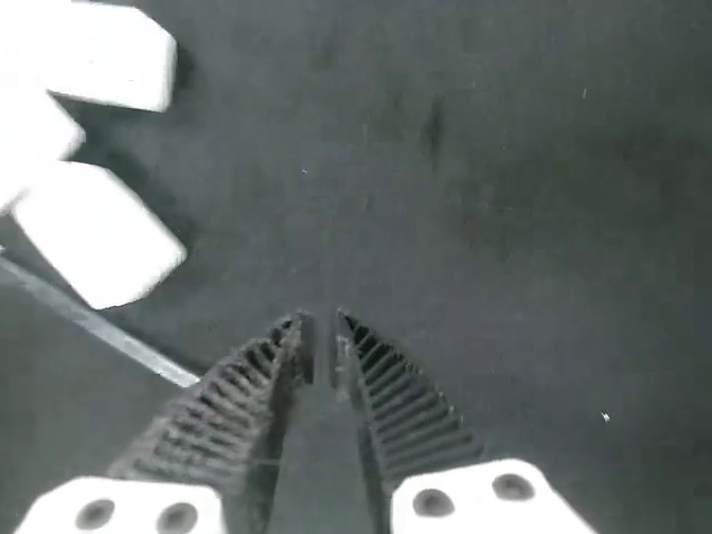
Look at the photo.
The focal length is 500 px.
Side to side, the width of the white outlet block at [87, 223] is about 2.1 in.
The depth of the white outlet block at [87, 223] is 7.3 in.
